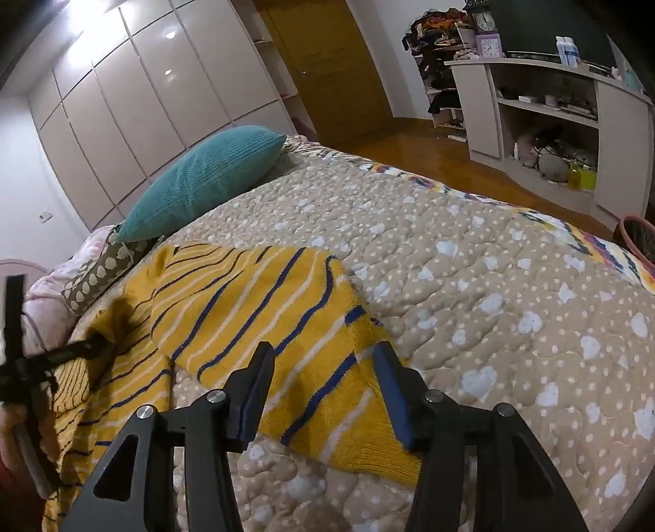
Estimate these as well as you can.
Which of the two, the spot at column 507, row 127 or the spot at column 338, row 425, is further from the camera? -> the spot at column 507, row 127
Which of the two, the spot at column 166, row 120 or the spot at column 489, row 207, is further from the camera? -> the spot at column 166, row 120
Which of the two, the spot at column 394, row 118 or the spot at column 485, row 206, is further from the camera? -> the spot at column 394, row 118
Length of the straight line joining the spot at column 394, row 118 and the spot at column 489, row 207? -> 124.3 in
